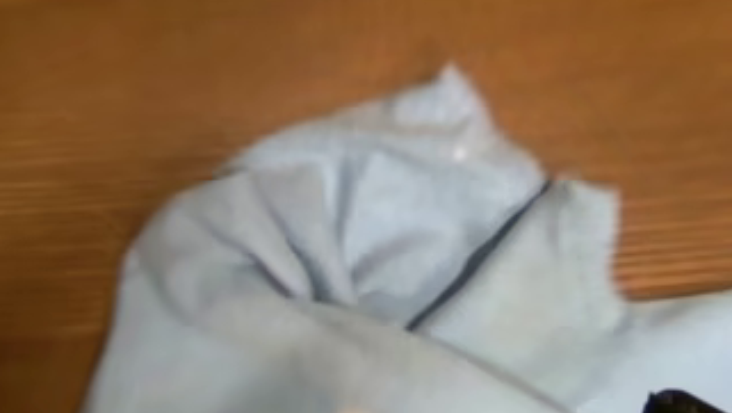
Find the distance between the point at <135, 336> and the camera. Measure in centimetres. Round it.
Around 25 centimeters
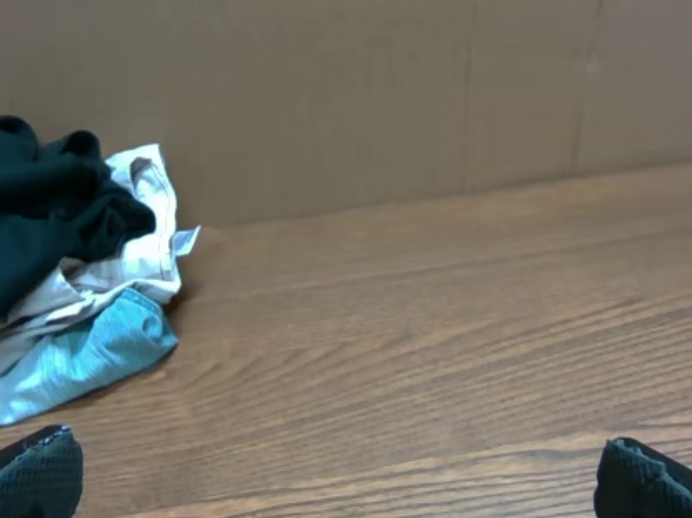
Find the distance between the point at <235, 0> and the camera. Measure in centimetres. Round it.
Around 50 centimeters
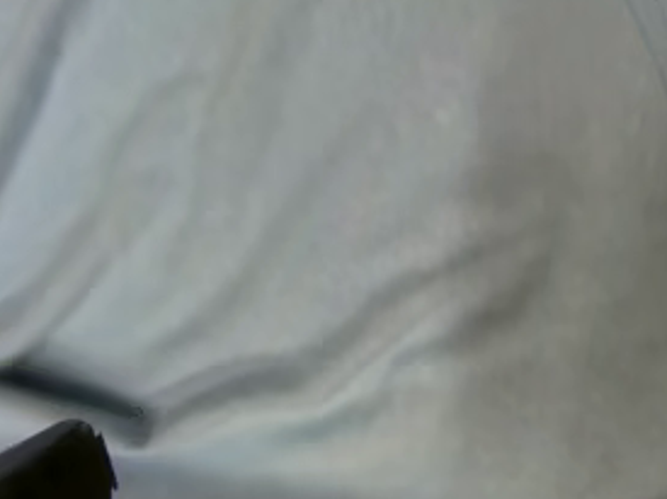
Find the distance between the point at <374, 85> and the camera. Measure in centimetres. Round it.
Around 21 centimeters
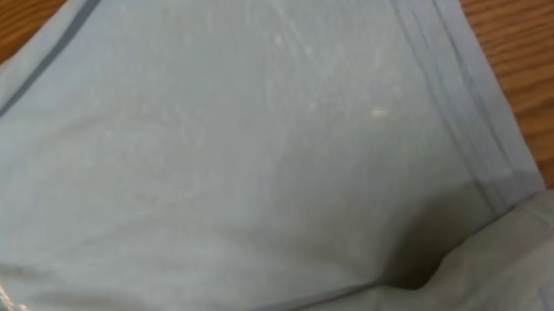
Find the distance between the point at <188, 32> and the camera. Measure in centimetres. Round it.
Around 26 centimeters
